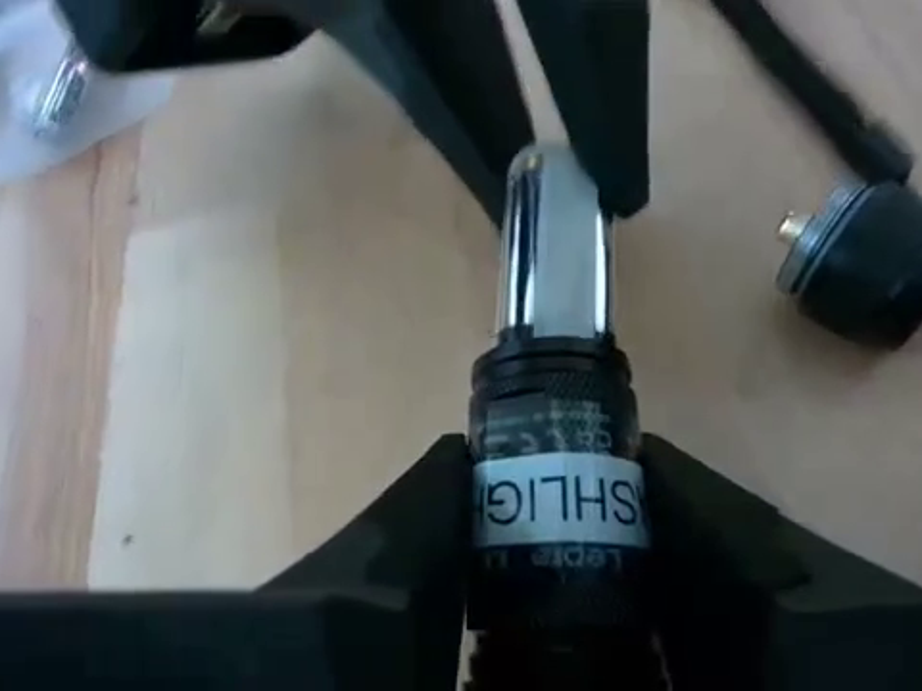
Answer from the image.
How should the TCP move vertically in its camera image, up or down, to point straight at the silver tube seen at (554, 298)?
Answer: up
